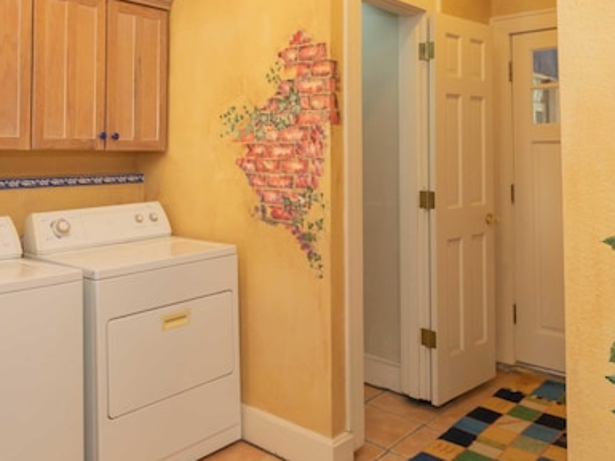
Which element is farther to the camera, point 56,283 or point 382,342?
point 382,342

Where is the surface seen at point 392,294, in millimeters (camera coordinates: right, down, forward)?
(491, 369, 3337)

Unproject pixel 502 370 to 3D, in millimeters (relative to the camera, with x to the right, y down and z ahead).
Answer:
(1245, 897, 3645)

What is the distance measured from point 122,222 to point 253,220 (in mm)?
711

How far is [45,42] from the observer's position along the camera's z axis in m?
2.69

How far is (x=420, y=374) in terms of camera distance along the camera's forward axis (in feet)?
10.3

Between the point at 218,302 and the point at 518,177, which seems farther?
the point at 518,177

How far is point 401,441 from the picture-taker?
2757 mm

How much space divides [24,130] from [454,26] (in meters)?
2.16

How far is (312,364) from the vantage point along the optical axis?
2.50 meters

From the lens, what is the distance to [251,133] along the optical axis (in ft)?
8.98

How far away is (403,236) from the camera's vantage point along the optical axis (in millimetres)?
3165

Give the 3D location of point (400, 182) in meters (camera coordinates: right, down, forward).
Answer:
(0.51, -0.26, 3.18)

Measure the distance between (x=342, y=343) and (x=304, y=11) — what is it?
1.42m

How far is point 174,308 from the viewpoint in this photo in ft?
8.22

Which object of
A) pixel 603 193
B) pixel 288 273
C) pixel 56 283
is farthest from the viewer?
pixel 288 273

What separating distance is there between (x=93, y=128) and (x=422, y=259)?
1777 millimetres

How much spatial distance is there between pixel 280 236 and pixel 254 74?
761 mm

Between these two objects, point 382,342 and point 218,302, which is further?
point 382,342

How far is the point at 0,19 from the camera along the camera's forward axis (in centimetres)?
254

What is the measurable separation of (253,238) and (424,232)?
0.92 m

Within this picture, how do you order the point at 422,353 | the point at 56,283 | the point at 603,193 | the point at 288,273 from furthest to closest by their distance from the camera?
1. the point at 422,353
2. the point at 288,273
3. the point at 56,283
4. the point at 603,193

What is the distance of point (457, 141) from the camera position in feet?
10.2
